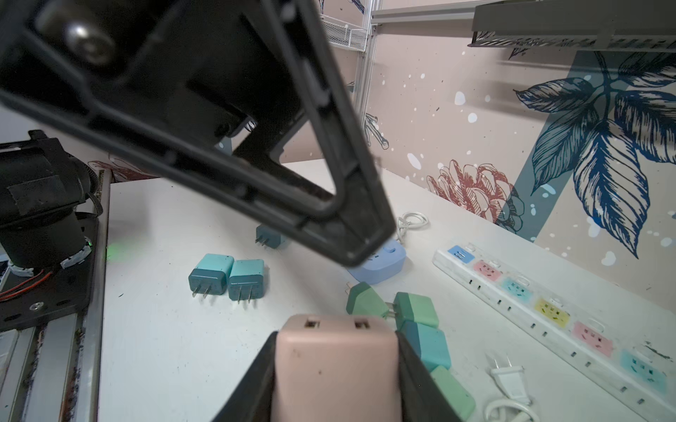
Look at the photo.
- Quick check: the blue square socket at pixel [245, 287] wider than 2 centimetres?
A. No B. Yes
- B. Yes
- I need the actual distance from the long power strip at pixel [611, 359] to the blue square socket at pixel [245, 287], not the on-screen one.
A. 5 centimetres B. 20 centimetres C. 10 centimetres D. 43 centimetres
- D. 43 centimetres
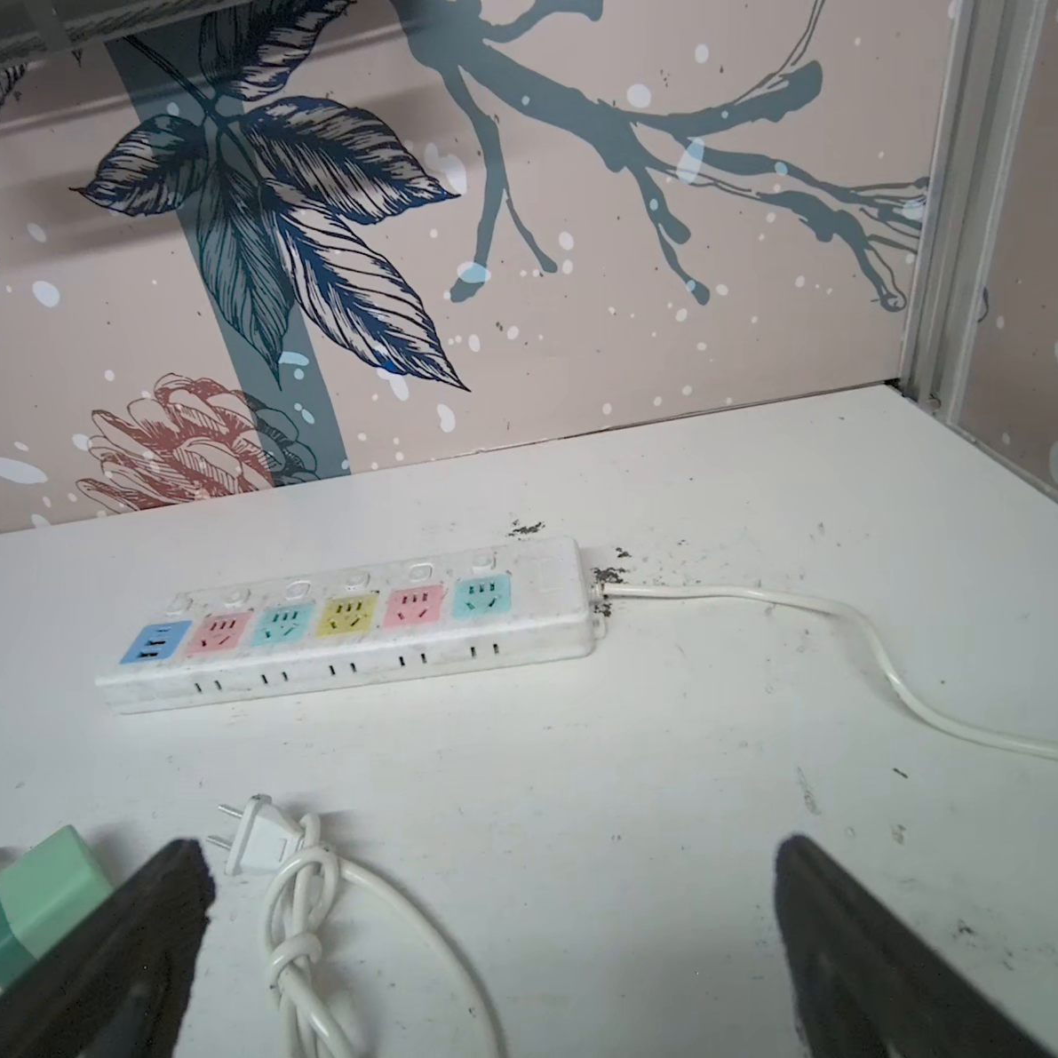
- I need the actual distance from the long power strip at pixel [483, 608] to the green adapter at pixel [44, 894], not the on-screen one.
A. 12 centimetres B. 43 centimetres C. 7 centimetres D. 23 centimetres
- D. 23 centimetres
